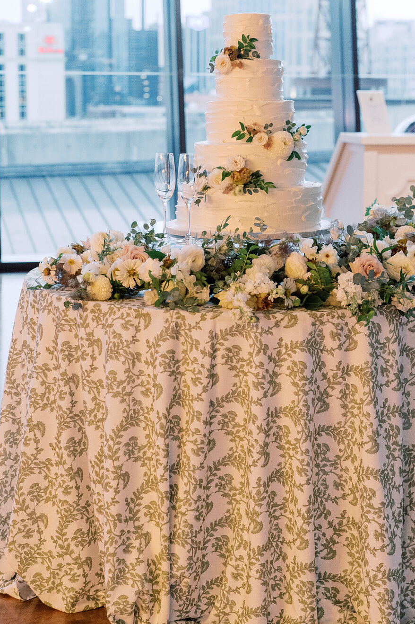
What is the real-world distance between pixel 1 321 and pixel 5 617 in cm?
297

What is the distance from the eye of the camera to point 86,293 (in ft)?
6.68

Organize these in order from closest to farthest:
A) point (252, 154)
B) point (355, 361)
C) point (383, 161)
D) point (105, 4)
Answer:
point (355, 361) < point (252, 154) < point (383, 161) < point (105, 4)

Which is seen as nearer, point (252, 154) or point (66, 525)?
point (66, 525)

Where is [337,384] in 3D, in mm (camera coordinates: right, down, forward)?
(287, 160, 1924)

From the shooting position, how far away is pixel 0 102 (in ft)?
21.3

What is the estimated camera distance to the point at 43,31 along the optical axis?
6487 millimetres

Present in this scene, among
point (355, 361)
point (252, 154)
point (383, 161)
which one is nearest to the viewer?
point (355, 361)

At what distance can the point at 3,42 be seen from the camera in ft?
21.1

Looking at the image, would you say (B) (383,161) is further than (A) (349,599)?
Yes

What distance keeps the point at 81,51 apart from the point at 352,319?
206 inches

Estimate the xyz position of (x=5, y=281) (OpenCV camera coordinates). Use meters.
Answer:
(-1.41, -0.21, 6.12)

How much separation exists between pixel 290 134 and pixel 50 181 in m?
4.31

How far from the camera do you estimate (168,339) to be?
1.89 meters

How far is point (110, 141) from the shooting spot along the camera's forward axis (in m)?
6.82

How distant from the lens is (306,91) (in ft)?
22.6

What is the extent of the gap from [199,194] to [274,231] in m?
0.27

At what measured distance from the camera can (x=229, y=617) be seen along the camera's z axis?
80.0 inches

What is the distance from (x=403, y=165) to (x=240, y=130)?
9.32 feet

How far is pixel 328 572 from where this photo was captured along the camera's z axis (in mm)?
2030

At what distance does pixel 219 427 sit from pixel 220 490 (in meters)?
0.15

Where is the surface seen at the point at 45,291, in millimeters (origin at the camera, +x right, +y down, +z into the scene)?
(-386, -49, 2091)

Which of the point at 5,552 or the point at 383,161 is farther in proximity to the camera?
the point at 383,161
